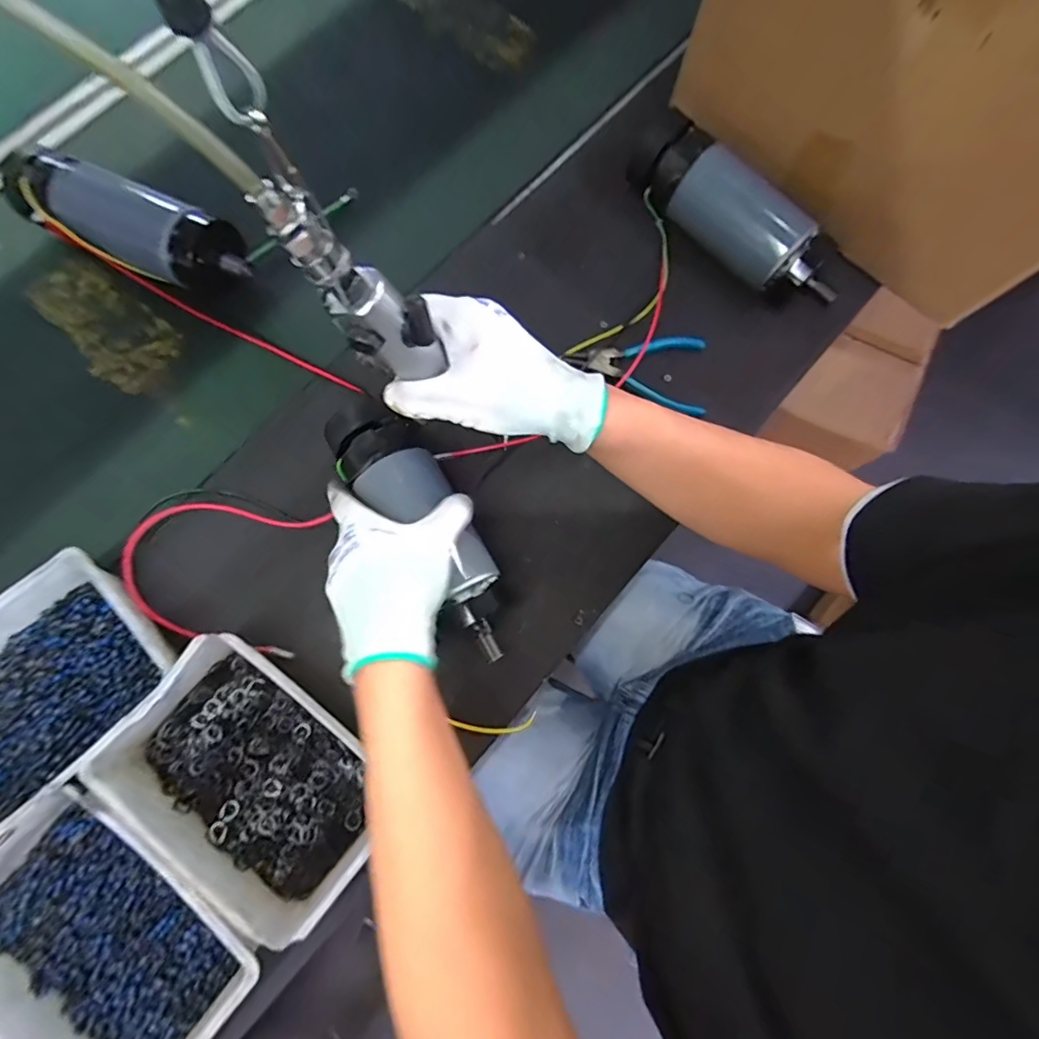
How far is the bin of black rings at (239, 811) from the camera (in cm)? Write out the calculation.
Edge pixels: (145, 702), (350, 882)
Real size across the line of sight ≈ 20.8 cm
Size in the image = √((350 - 145)² + (882 - 702)²) = 273 px
Focal length ≈ 520 px
Depth = focal length · real size / size in the image = 520 · 20.8 / 273 = 39.6 cm
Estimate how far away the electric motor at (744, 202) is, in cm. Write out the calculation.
Edge pixels: (640, 138), (836, 296)
Real size across the line of sight ≈ 24.3 cm
Size in the image = √((836 - 640)² + (296 - 138)²) = 252 px
Depth = focal length · real size / size in the image = 520 · 24.3 / 252 = 50.1 cm
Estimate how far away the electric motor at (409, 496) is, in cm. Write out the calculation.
Edge pixels: (324, 435), (501, 651)
Real size across the line of sight ≈ 22.8 cm
Size in the image = √((501 - 324)² + (651 - 435)²) = 279 px
Depth = focal length · real size / size in the image = 520 · 22.8 / 279 = 42.5 cm
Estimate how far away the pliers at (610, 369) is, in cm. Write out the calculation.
Edge pixels: (564, 355), (705, 415)
Real size across the line of sight ≈ 14.6 cm
Size in the image = √((705 - 564)² + (415 - 355)²) = 153 px
Depth = focal length · real size / size in the image = 520 · 14.6 / 153 = 49.6 cm
